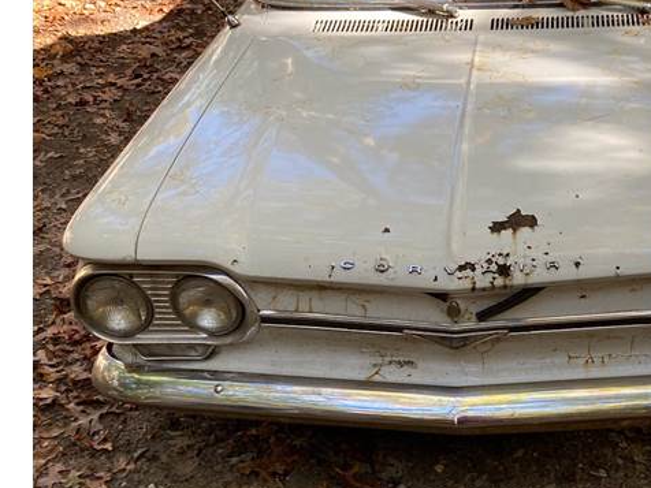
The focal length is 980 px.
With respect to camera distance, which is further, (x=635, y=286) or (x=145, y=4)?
(x=145, y=4)

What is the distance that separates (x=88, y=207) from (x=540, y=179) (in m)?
1.19

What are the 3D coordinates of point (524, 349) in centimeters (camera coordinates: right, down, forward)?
(52, 27, 252)

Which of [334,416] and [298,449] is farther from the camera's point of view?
[298,449]

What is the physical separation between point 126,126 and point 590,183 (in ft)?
12.4

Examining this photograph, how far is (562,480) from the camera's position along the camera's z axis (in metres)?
2.91

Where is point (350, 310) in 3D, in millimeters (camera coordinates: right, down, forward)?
(64, 171, 2533)

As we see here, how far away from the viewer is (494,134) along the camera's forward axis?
2.69 meters

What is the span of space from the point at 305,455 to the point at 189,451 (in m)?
0.40

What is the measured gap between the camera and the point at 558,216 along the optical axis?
242 cm

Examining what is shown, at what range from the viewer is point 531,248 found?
2372mm

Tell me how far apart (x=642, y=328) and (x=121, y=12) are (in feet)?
19.1

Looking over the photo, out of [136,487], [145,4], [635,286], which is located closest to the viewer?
[635,286]

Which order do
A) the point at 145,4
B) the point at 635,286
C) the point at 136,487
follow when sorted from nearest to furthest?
the point at 635,286
the point at 136,487
the point at 145,4

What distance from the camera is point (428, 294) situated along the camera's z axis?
2.47m

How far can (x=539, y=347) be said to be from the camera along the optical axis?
8.27 ft

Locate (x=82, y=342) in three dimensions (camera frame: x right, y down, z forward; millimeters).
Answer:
(-921, 387, 3933)

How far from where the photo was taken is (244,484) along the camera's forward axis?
307cm

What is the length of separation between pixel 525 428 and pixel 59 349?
2.08 metres

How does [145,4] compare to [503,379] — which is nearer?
[503,379]

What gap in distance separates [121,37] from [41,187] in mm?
2172

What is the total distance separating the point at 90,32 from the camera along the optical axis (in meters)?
7.12

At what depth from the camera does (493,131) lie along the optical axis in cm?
270
